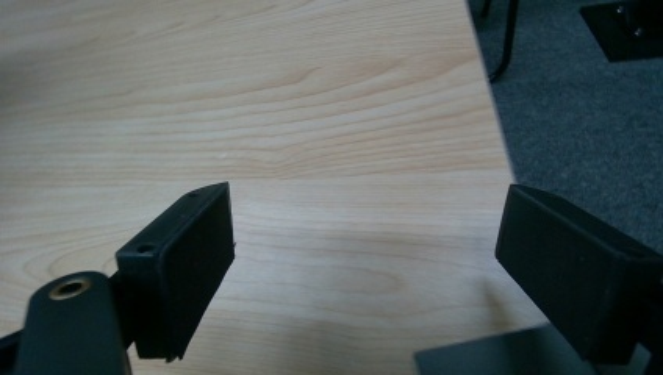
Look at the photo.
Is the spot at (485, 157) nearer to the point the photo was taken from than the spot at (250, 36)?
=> yep
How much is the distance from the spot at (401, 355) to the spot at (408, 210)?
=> 5.3 cm
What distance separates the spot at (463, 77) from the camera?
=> 17.2 cm
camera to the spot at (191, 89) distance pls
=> 22.1 cm
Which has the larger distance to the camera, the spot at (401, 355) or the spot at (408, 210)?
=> the spot at (408, 210)
